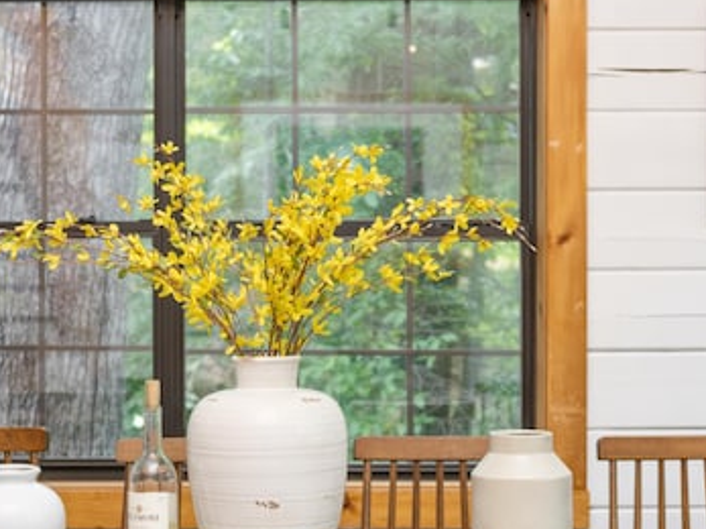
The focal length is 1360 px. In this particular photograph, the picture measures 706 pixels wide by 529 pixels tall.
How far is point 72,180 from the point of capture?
342cm

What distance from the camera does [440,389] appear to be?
3422 millimetres

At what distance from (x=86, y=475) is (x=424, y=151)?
46.0 inches

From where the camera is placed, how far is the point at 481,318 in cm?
343

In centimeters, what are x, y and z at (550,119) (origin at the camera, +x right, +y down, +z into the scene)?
(47, -35, 326)

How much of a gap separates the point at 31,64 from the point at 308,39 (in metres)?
0.69

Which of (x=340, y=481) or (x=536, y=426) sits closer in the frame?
(x=340, y=481)

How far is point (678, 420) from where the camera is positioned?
3.27m

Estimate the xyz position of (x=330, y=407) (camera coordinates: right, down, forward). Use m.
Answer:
(-0.03, 0.21, 2.00)

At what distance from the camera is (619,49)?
3285mm

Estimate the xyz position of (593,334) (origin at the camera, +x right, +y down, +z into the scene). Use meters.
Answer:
(0.58, 0.17, 3.27)

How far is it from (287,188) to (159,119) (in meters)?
0.36

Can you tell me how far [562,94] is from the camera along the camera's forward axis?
3.26 metres

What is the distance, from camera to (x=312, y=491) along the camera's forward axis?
6.38 ft

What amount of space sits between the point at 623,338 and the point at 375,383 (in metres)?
0.63

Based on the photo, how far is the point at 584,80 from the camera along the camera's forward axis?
326 cm

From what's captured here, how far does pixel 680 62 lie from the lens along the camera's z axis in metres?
3.28

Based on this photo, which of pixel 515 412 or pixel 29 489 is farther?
pixel 515 412

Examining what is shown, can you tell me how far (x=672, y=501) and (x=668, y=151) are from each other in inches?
33.2

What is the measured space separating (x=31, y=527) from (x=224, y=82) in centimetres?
166
